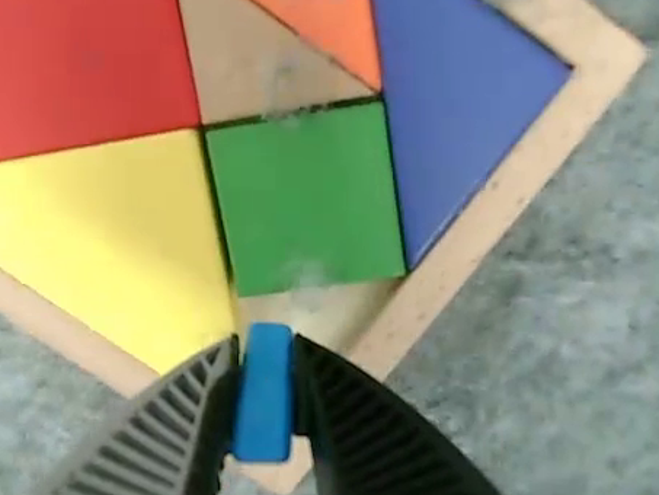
the spot at pixel [141, 488] distance from lens = 9 centimetres.
depth reading for the yellow triangle at pixel [92, 239] = 14 centimetres.
depth at the blue triangle at pixel [454, 102] = 13 centimetres.
the yellow triangle at pixel [92, 239] ↔ the red triangle at pixel [48, 42] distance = 4 centimetres.
more distant of the square wooden tray at pixel [534, 159] / the spot at pixel [608, 476] = The spot at pixel [608, 476].
